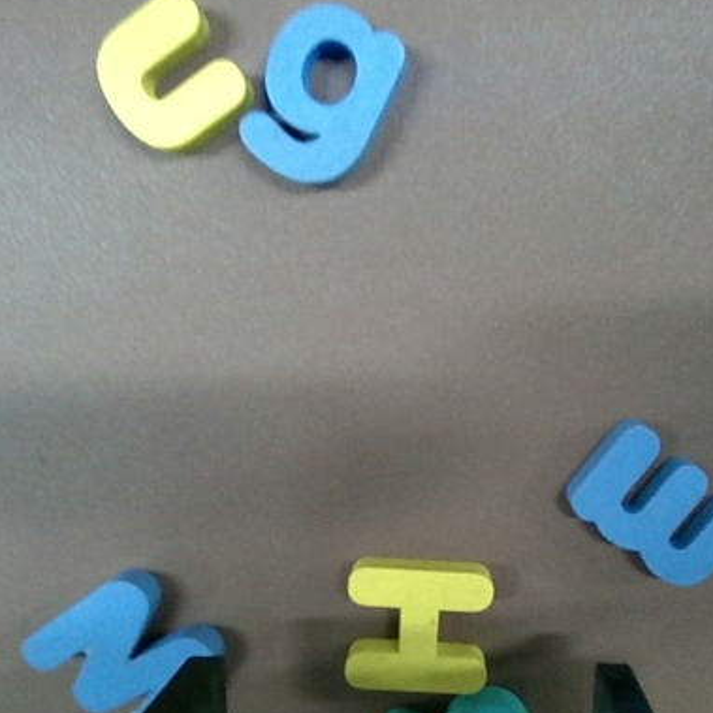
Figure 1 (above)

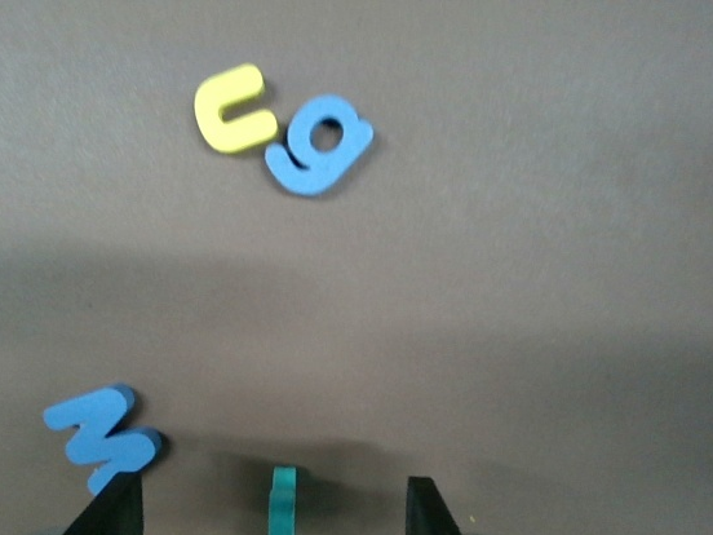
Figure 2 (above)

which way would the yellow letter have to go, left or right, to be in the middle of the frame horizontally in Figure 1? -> right
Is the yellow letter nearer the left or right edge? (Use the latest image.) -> left
